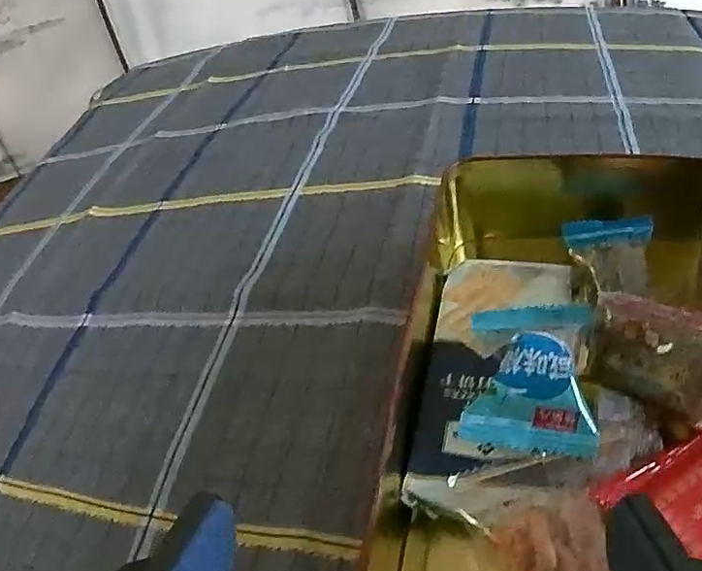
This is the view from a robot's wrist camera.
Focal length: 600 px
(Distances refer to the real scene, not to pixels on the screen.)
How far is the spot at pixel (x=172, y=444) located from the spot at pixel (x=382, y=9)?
roughly 1015 millimeters

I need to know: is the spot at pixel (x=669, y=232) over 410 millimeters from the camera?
no

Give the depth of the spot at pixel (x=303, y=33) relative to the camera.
roughly 631 millimeters

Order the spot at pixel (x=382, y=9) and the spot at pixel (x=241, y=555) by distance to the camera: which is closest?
the spot at pixel (x=241, y=555)

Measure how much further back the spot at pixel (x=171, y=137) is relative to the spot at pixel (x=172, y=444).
roughly 248 millimeters

